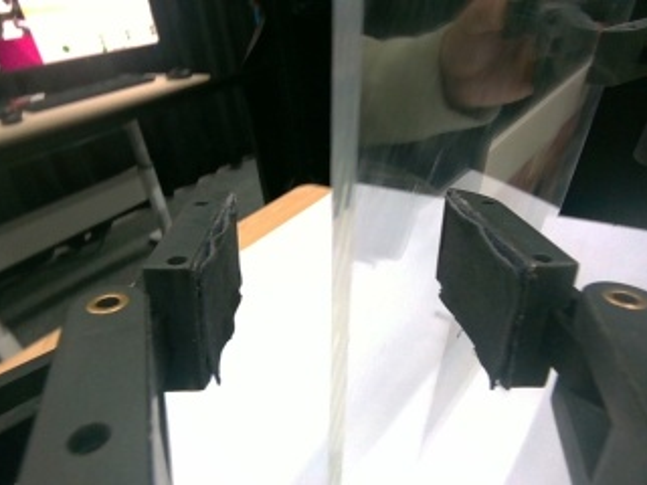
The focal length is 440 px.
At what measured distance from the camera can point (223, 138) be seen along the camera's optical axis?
9.208 feet

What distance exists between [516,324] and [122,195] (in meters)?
2.012

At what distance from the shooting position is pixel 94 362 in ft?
0.195

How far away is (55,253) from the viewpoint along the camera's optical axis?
207.6 cm

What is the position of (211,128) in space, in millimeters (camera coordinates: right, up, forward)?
(-699, 710, 2716)

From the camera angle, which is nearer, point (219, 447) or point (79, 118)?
point (219, 447)

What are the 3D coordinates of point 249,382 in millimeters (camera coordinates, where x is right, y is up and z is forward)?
(-64, -121, 376)

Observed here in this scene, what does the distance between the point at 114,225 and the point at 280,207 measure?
194.9 cm

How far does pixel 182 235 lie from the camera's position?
0.087m

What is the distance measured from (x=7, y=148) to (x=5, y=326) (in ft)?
2.845

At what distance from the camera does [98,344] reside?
63 millimetres

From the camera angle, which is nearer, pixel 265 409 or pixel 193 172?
pixel 265 409

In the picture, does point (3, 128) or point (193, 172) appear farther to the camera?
point (193, 172)

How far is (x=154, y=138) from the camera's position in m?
2.407

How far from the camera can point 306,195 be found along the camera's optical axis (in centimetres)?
75.5

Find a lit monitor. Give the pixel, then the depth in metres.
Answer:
[37, 31], 1.425 metres

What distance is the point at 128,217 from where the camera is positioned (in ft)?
7.949

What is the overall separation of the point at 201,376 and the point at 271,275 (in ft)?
1.440
